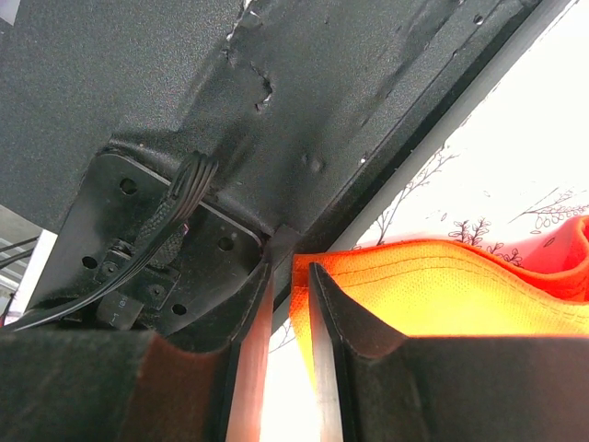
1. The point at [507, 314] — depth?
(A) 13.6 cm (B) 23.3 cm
(A)
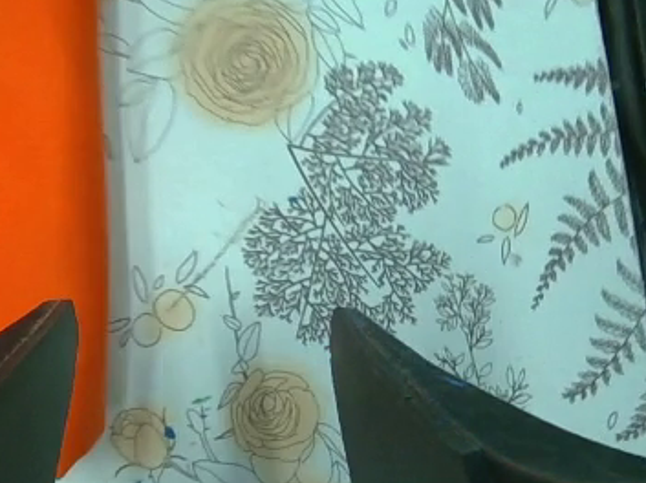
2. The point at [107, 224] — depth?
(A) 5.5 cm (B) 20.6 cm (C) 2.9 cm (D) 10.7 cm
(B)
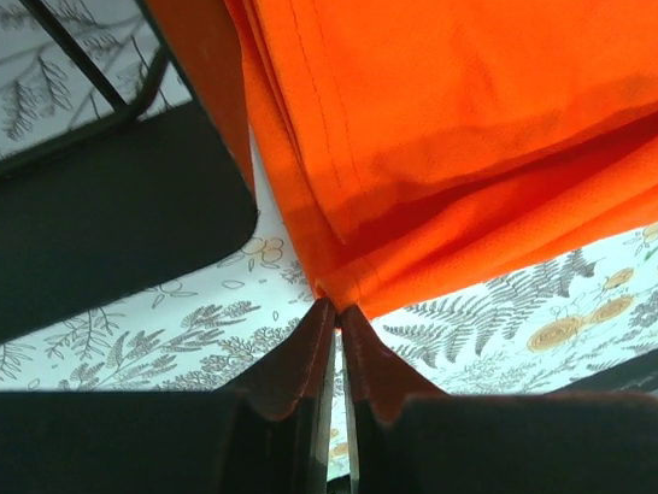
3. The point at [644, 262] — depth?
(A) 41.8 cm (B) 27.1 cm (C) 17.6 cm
(B)
